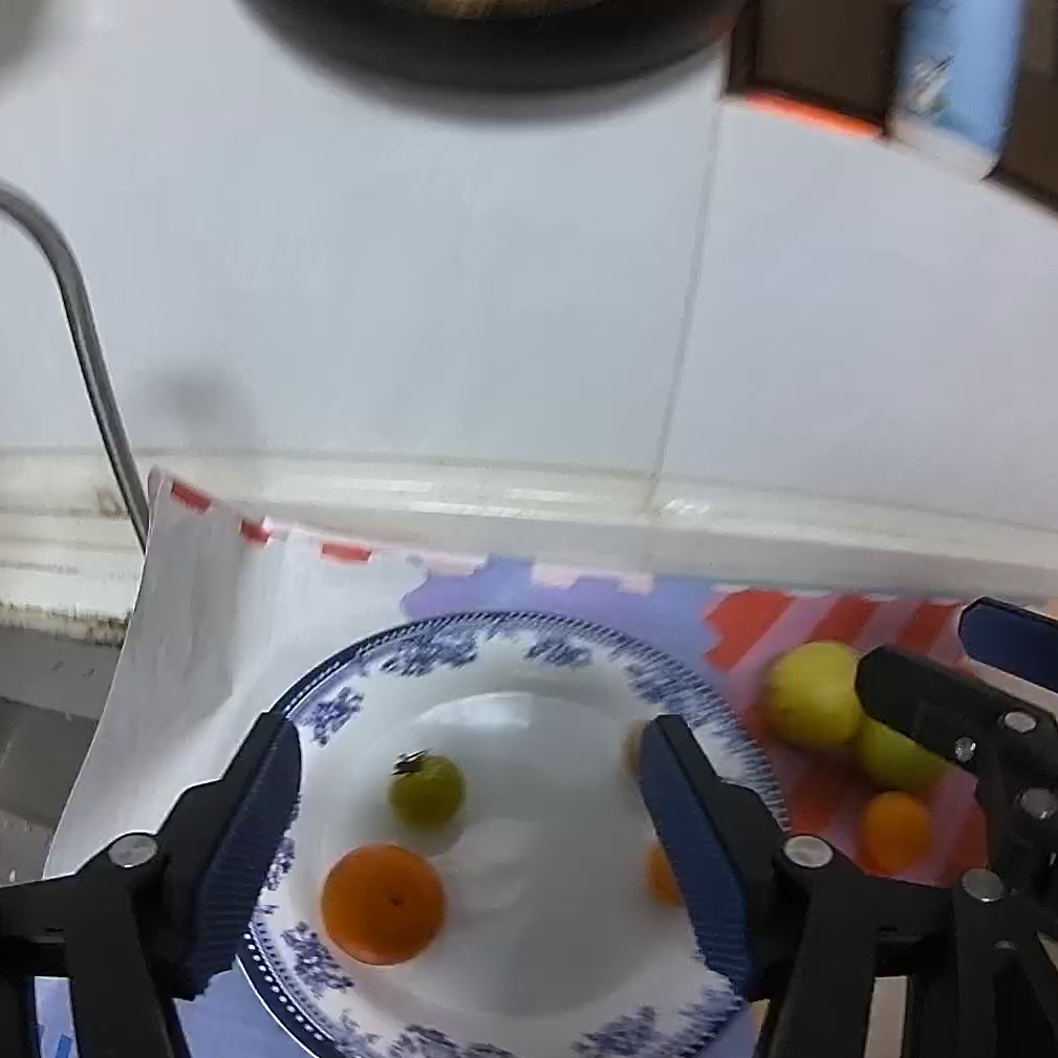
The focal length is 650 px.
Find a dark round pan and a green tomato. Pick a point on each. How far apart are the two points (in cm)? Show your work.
Dark round pan: at (631, 44), depth ~ 16.7 cm
Green tomato: at (427, 787), depth ~ 22.4 cm
Offset across the image ~ 27.4 cm
Depth offset = 22.4 - 16.7 = 5.7 cm
Straight-line distance = sqrt(offset across the image**2 + depth offset**2) = sqrt(27.4**2 + 5.7**2) = 28.0 cm
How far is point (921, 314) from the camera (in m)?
0.234
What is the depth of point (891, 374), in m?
0.258
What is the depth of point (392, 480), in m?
0.326
